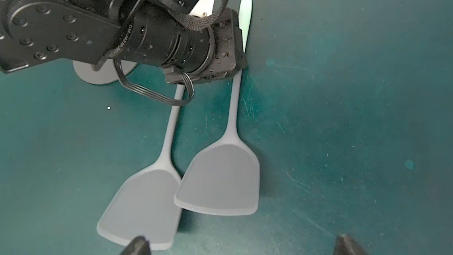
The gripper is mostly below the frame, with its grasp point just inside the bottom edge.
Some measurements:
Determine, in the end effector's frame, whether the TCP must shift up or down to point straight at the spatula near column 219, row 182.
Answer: down
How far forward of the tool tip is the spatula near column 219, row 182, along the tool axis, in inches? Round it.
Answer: 7
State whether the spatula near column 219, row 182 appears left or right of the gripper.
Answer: left
